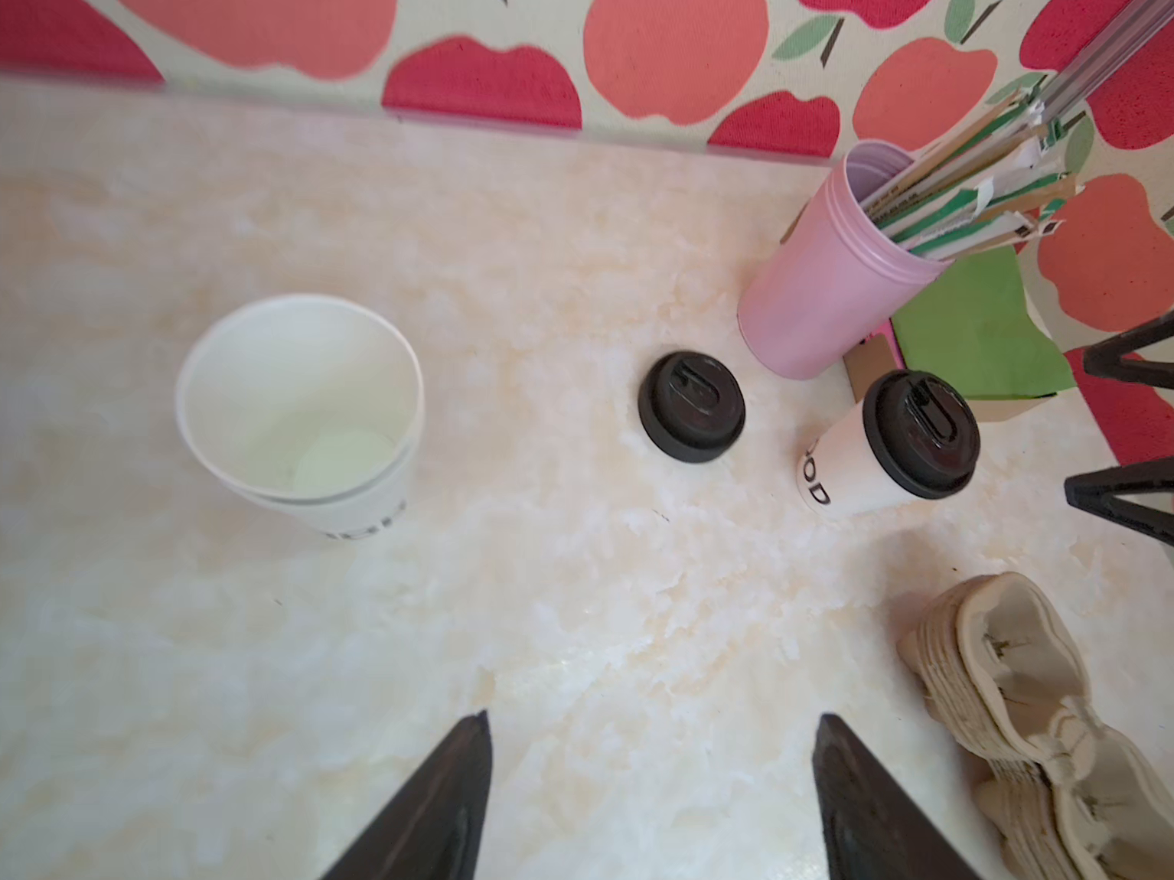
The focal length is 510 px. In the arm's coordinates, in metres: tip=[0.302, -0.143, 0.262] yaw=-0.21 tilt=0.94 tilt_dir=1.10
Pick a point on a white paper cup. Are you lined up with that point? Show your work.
White paper cup: pixel (298, 399)
Going straight down, the gripper lands at: (513, 709)
Gap right in the picture ≈ -0.135 m
Gap up in the picture ≈ 0.143 m
Picture right, in the arm's axes = (cos(yaw), sin(yaw)) = (cos(-0.21), sin(-0.21)) = (0.978, -0.208)
Picture up, in the arm's axes = (-sin(yaw), cos(yaw)) = (0.208, 0.978)
Move = gap right × picture right + gap up × picture up = -0.135 × (0.978, -0.208) + 0.143 × (0.208, 0.978) = (-0.102, 0.168) m
Goal = tip + move = (0.302, -0.143) + (-0.102, 0.168) = (0.200, 0.025) m
Distance to move = √((-0.102)² + 0.168²) = 0.197 m
Lined up (within 0.02 m)? 0.197 ≥ 0.02, so no
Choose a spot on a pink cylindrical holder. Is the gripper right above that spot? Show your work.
Pink cylindrical holder: pixel (839, 277)
Going straight down, the gripper lands at: (513, 709)
Gap right in the picture ≈ 0.192 m
Gap up in the picture ≈ 0.270 m
Picture right, in the arm's axes = (cos(yaw), sin(yaw)) = (cos(-0.21), sin(-0.21)) = (0.978, -0.208)
Picture up, in the arm's axes = (-sin(yaw), cos(yaw)) = (0.208, 0.978)
Move = gap right × picture right + gap up × picture up = 0.192 × (0.978, -0.208) + 0.270 × (0.208, 0.978) = (0.244, 0.224) m
Goal = tip + move = (0.302, -0.143) + (0.244, 0.224) = (0.546, 0.081) m
Distance to move = √(0.244² + 0.224²) = 0.331 m
Lined up (within 0.02 m)? 0.331 ≥ 0.02, so no
